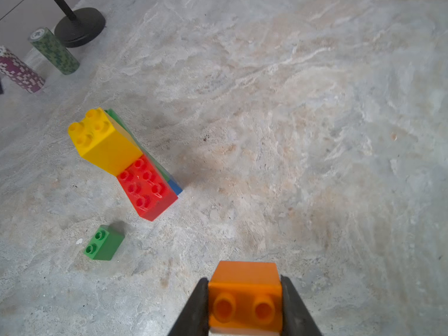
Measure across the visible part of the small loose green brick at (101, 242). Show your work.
True size ~ 3.3 cm
Edge pixels: (92, 237), (115, 251)
Size in the image = sqrt((115 - 92)**2 + (251 - 237)**2) = 27 px
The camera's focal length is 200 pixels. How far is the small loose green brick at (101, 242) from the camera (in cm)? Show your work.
Depth = focal length * true size / size in the image = 200 * 3.3 / 27 = 24.4 cm
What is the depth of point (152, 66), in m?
0.394
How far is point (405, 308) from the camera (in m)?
0.200
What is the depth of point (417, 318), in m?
0.196
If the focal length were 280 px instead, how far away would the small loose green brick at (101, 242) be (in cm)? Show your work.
Depth = focal length * true size / size in the image = 280 * 3.3 / 27 = 34.2 cm
